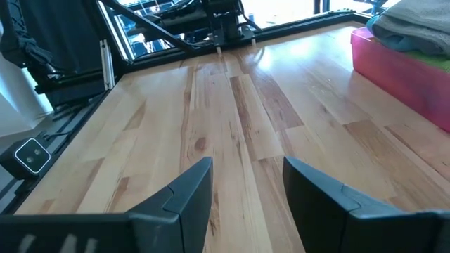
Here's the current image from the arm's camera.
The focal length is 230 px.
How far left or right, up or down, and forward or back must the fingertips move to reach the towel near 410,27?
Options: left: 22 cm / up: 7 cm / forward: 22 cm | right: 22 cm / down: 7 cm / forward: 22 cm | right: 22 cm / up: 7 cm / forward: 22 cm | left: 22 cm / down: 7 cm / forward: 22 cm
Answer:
right: 22 cm / up: 7 cm / forward: 22 cm
